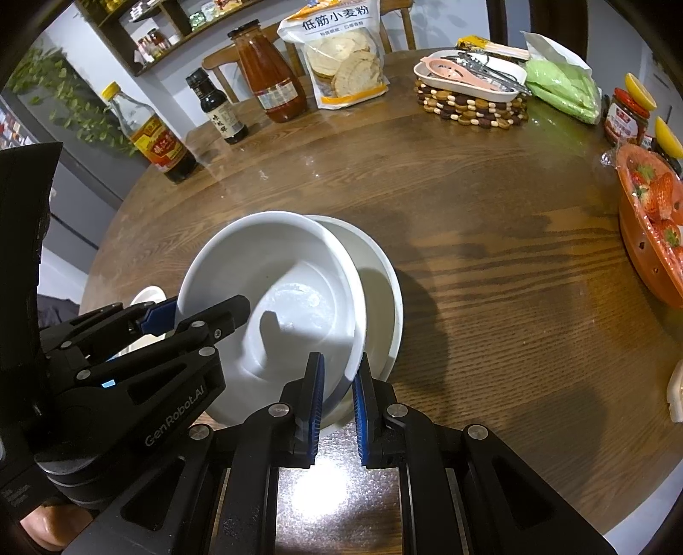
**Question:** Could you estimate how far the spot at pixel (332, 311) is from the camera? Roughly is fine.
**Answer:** Depth: 155 mm.

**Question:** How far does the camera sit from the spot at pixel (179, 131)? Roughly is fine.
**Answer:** Estimated at 1023 mm.

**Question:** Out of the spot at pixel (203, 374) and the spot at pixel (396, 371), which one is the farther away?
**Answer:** The spot at pixel (396, 371) is further.

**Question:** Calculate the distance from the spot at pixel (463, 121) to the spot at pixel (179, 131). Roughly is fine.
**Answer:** Around 1432 mm.

